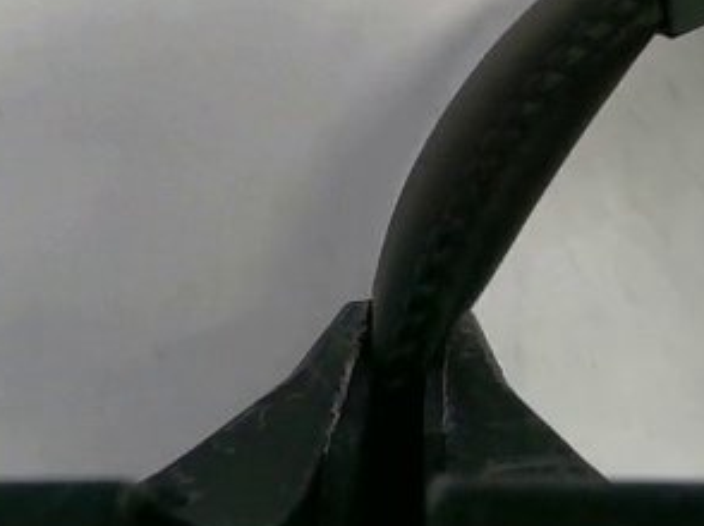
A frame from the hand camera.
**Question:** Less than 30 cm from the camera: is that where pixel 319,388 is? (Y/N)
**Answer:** Y.

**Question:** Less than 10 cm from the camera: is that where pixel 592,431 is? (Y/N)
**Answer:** N.

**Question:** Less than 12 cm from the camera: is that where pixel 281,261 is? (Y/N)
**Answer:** N.

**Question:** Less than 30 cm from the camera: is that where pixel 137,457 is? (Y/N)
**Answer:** Y.

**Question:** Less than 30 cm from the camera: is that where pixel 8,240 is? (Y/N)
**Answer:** Y.

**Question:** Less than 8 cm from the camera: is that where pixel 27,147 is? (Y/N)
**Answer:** N.

